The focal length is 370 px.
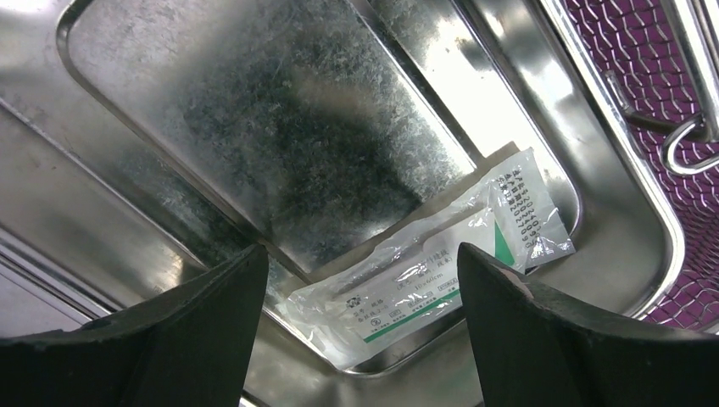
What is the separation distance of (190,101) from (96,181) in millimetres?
48

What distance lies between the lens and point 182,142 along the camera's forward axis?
0.135m

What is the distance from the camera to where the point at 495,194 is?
149 mm

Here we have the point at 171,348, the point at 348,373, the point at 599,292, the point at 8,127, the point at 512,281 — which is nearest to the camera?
the point at 171,348

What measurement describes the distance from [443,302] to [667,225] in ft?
0.292

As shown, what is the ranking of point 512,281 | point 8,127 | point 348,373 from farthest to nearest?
point 348,373
point 8,127
point 512,281

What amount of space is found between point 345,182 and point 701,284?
128 mm

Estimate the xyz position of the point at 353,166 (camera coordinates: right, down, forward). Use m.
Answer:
(-0.005, -0.015, 0.144)

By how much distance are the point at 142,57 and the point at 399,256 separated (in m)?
0.119

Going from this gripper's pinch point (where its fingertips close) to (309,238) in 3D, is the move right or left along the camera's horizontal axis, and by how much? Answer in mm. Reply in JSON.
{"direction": "left", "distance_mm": 21}

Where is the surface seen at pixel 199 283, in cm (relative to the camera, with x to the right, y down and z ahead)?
(-4.5, 2.2, 10.0)

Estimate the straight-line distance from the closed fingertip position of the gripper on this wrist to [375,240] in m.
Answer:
0.010

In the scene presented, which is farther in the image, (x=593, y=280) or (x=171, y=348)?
(x=593, y=280)

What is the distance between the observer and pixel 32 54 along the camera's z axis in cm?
12.0

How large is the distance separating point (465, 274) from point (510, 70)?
0.249 ft

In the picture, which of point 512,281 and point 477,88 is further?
point 477,88

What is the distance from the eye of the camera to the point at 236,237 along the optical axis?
152 mm

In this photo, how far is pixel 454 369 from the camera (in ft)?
0.547

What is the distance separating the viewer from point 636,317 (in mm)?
133

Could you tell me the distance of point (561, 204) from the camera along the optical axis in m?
0.158

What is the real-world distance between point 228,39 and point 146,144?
0.162 feet

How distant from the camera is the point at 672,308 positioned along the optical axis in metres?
0.128

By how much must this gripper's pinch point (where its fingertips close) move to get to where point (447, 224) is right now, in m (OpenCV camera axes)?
(0.036, -0.010, 0.003)

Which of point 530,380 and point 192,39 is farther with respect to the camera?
point 192,39

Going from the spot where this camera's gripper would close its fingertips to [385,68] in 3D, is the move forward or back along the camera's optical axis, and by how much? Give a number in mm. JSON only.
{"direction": "back", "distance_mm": 18}

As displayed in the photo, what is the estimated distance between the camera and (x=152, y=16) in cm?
11.9

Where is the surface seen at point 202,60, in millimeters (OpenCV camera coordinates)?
(-56, -49, 125)
